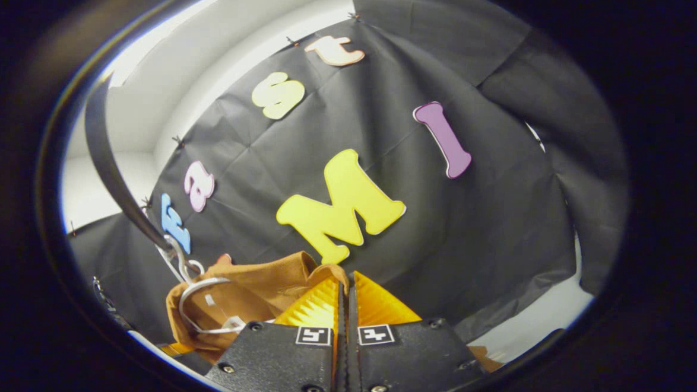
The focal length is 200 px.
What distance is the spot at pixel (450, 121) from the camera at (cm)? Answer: 59.1 cm
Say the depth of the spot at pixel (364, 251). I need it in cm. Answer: 57.2 cm
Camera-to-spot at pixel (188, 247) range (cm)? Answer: 64.8 cm
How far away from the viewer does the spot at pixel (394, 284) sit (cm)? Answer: 57.7 cm
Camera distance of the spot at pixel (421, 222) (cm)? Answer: 56.5 cm
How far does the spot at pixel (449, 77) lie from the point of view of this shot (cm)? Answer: 58.9 cm
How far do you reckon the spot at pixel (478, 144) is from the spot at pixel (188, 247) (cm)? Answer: 138.0 cm
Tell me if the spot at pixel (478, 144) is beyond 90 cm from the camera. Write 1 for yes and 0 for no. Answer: 0
